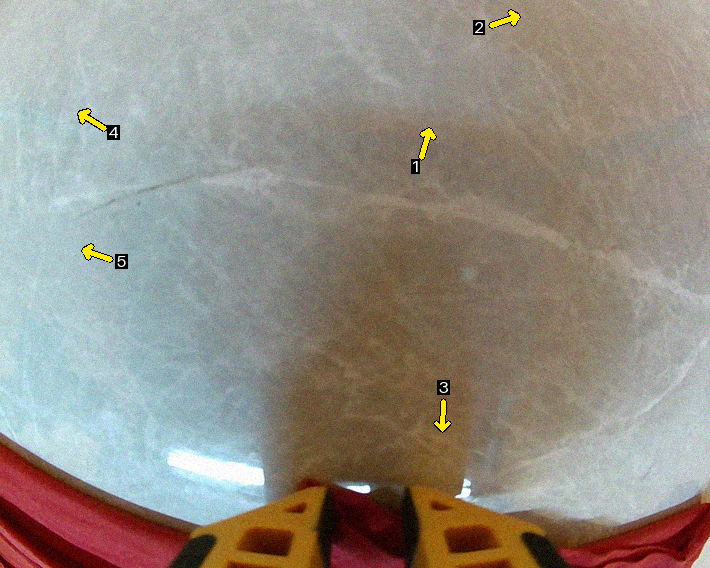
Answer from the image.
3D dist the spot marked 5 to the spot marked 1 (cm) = 9.7
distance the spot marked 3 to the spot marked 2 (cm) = 11.7
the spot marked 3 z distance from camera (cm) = 9.1
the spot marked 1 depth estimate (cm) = 7.9
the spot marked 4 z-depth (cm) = 7.5
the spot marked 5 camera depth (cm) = 8.2
